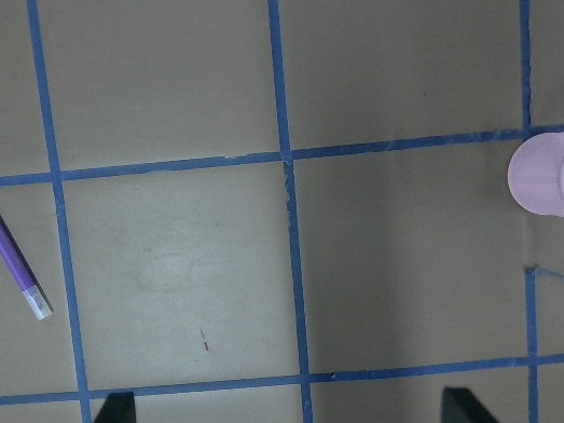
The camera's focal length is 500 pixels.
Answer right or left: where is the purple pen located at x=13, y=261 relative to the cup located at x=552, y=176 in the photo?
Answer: Left
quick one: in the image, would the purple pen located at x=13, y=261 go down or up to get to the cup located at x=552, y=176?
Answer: Up
